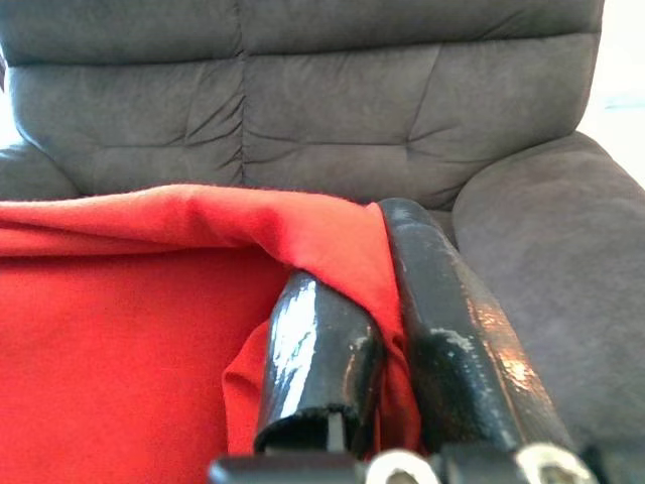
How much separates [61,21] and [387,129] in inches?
31.03

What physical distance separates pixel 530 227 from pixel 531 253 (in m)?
0.057

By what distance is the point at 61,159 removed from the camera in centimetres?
103.0

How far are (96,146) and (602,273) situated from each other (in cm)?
106.1

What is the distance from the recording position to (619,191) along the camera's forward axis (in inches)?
23.13

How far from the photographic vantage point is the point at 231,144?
37.44 inches

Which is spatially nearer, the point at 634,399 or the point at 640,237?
the point at 634,399

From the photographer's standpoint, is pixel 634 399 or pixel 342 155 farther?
pixel 342 155

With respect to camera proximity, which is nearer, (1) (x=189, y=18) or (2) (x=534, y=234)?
(2) (x=534, y=234)

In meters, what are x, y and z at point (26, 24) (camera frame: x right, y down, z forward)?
(-0.700, -0.492, 0.967)

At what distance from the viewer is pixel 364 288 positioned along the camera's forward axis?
6.0 cm

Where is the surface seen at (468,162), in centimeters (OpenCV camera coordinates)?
(29.0, -14.0, 80.7)

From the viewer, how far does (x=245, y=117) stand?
930 millimetres

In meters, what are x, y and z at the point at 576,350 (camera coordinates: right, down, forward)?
(0.245, 0.113, 0.388)

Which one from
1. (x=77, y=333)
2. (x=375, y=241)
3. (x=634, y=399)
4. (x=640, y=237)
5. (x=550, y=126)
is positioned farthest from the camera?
(x=550, y=126)

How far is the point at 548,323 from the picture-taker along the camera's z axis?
1.406 feet

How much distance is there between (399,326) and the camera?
0.198 ft

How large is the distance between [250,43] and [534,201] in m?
0.664

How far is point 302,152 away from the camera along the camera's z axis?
893 millimetres

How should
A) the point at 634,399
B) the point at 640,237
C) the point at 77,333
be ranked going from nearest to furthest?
1. the point at 77,333
2. the point at 634,399
3. the point at 640,237

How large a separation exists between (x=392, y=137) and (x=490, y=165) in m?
0.201

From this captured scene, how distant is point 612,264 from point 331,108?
0.586 m

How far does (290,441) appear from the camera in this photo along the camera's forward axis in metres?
0.067
